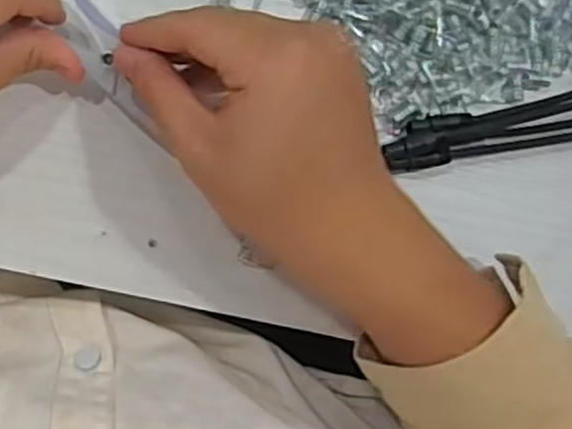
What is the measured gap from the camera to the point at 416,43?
1.325ft

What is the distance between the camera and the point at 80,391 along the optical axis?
36.4 centimetres

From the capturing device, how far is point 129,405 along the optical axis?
364mm

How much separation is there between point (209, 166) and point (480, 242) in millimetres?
180

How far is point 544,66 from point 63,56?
0.258 m

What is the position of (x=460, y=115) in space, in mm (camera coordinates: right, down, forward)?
(87, -52, 411)

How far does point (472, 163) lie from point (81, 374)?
0.793 ft

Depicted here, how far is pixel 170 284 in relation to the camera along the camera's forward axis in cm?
38.0

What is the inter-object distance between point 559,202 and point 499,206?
1.43 inches

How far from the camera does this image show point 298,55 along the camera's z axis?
279mm

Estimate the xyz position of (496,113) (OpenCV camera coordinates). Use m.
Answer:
(0.106, -0.054, 0.419)

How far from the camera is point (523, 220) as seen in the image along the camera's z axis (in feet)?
1.412

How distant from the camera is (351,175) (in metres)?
0.313

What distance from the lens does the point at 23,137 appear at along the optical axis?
34.7cm

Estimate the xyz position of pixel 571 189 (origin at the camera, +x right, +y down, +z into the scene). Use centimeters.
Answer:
(15.1, -1.3, 44.2)

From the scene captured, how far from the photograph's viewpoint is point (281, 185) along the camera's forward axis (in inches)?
11.84
